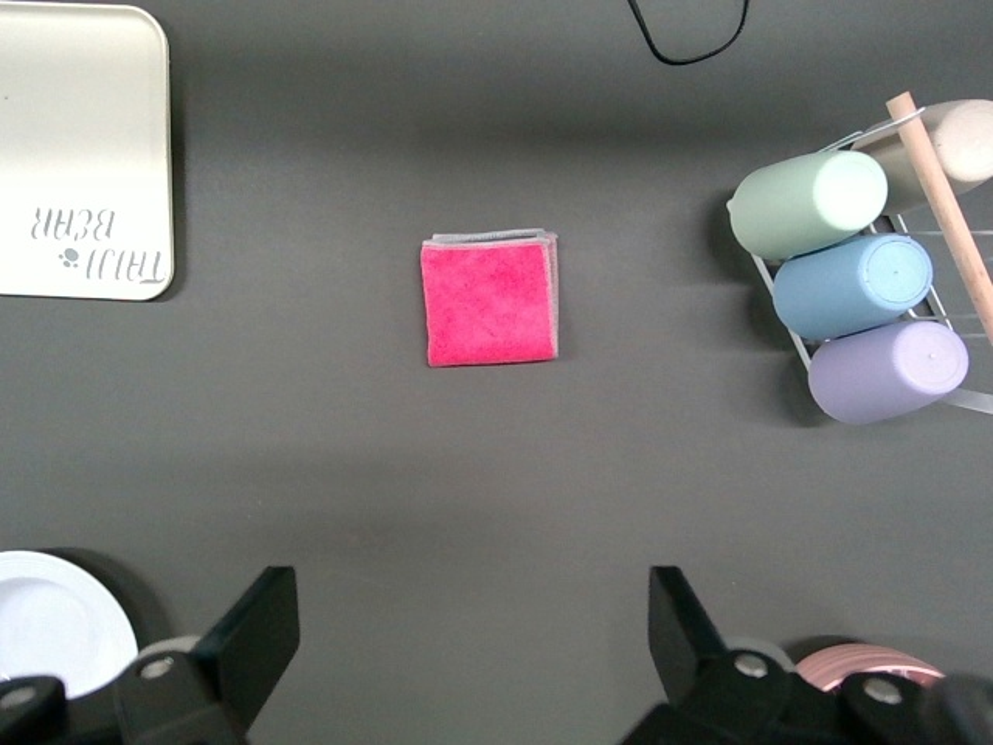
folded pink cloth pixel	(x=491, y=301)
